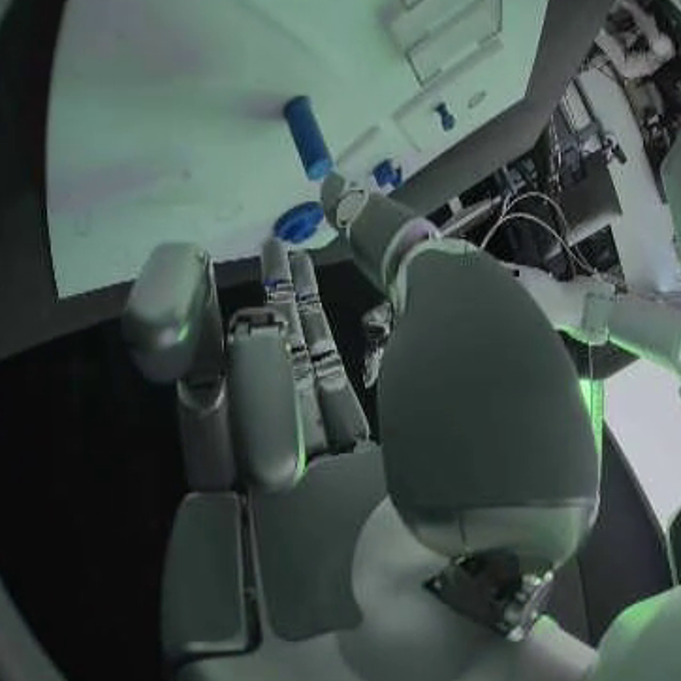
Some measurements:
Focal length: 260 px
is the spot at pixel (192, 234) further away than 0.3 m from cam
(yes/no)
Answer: No.
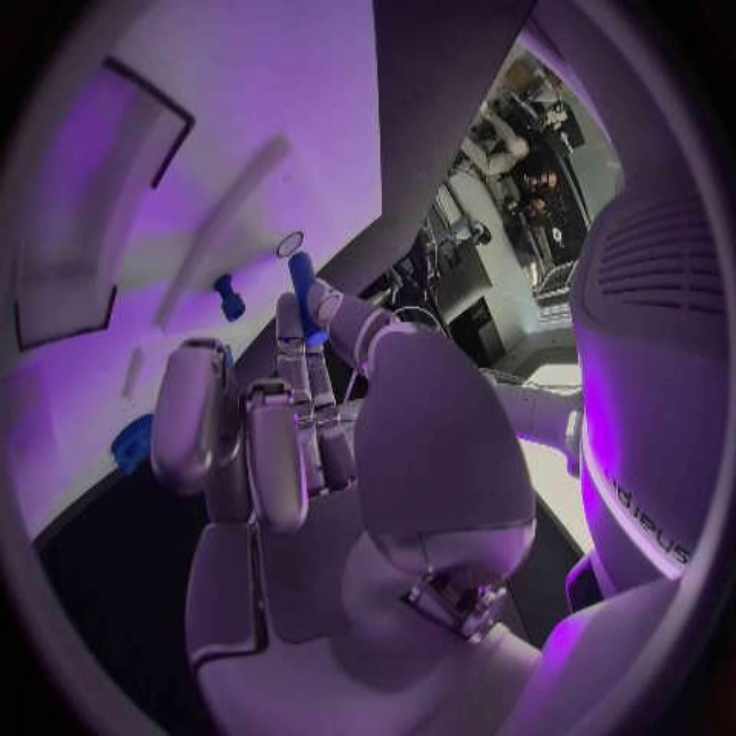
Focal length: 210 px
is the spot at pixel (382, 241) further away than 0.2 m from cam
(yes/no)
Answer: Yes.
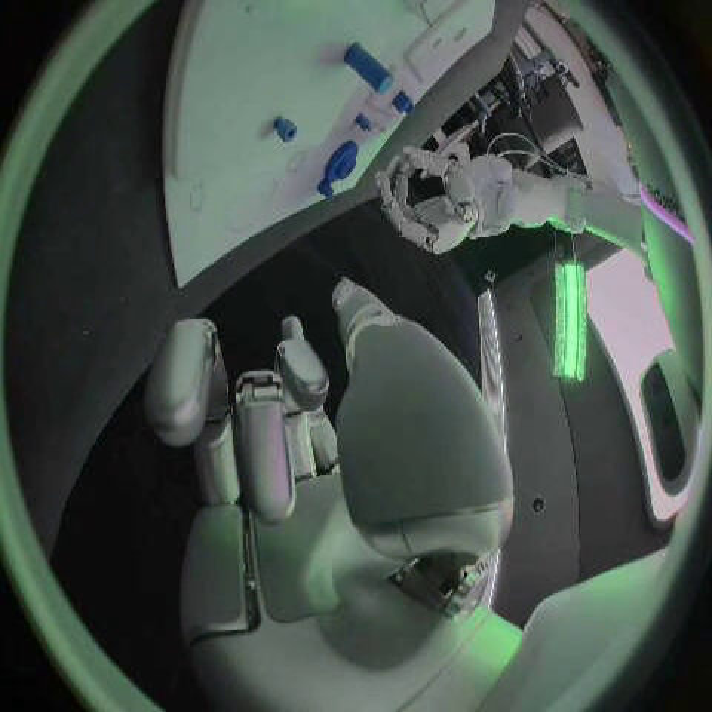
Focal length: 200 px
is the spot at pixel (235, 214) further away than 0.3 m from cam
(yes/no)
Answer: No.
